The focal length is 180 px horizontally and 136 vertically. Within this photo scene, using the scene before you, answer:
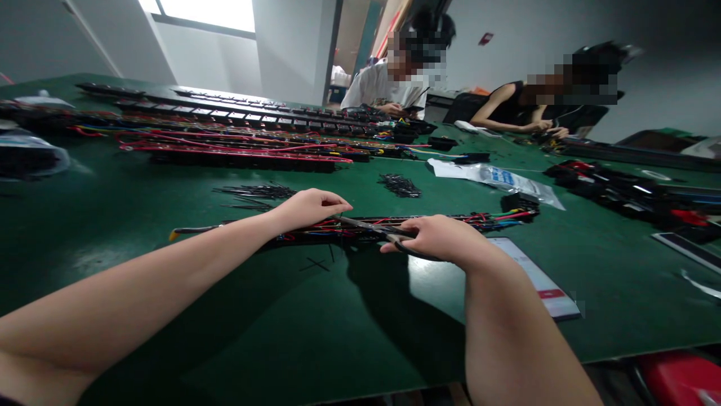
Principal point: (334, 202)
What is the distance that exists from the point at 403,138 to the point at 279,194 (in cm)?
63.1

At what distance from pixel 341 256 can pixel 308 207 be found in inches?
4.78

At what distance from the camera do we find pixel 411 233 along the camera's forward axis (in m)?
0.27

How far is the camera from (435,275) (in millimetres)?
288

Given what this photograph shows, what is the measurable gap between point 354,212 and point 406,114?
0.95m

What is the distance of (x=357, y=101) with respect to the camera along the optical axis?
1084mm

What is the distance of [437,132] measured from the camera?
93.2 centimetres

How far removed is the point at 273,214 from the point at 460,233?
227 millimetres

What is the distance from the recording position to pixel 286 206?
0.24m

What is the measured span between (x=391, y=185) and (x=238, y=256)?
0.40m

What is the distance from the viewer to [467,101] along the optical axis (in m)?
1.43

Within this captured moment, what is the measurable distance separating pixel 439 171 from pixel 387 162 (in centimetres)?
17.0

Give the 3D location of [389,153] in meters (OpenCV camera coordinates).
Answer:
(0.187, -0.223, 0.617)

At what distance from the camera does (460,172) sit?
1.924 ft

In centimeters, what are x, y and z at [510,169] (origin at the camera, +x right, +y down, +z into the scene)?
(67.6, -16.9, 69.2)

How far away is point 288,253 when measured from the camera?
11.09 inches

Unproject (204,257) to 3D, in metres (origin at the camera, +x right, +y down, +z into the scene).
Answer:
(-0.134, 0.076, 0.186)

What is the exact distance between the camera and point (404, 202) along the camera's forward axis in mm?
423
